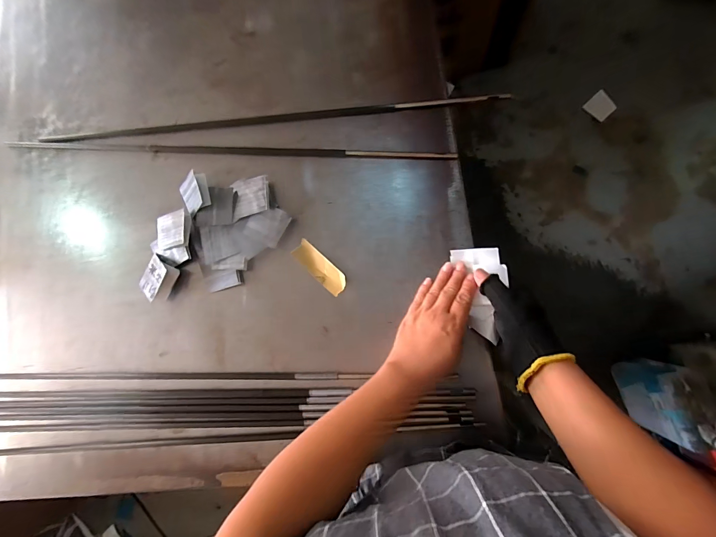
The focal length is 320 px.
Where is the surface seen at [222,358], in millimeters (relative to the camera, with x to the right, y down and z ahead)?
(-193, 128, 463)

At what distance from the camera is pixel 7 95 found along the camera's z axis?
557 mm

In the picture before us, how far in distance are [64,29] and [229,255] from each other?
0.514m

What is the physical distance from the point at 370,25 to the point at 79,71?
491 millimetres

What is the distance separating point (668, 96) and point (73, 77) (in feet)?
6.520

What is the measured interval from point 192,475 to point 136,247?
13.47 inches

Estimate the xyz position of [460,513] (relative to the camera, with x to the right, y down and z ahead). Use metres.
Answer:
(0.068, 0.164, 0.217)

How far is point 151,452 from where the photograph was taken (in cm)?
46.4

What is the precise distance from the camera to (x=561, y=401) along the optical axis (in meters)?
0.329

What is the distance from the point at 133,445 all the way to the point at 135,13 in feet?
2.286

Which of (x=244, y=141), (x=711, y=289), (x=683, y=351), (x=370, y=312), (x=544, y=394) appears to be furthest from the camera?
(x=711, y=289)

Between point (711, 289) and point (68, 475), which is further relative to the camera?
point (711, 289)

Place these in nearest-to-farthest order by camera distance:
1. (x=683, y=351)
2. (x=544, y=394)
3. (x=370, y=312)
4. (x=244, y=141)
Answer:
(x=544, y=394) < (x=370, y=312) < (x=244, y=141) < (x=683, y=351)

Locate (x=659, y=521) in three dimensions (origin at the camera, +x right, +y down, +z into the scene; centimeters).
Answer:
(24.4, 20.5, 26.3)

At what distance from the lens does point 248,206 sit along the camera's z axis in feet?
1.550

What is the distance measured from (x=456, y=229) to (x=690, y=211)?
1.456 meters

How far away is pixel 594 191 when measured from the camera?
1278mm

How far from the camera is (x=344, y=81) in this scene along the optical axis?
1.589 feet

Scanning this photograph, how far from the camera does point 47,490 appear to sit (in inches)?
18.99

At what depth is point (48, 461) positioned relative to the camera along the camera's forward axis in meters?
0.485

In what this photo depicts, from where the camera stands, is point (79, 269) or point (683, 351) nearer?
point (79, 269)

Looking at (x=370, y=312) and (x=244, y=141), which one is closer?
(x=370, y=312)

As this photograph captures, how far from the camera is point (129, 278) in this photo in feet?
1.613
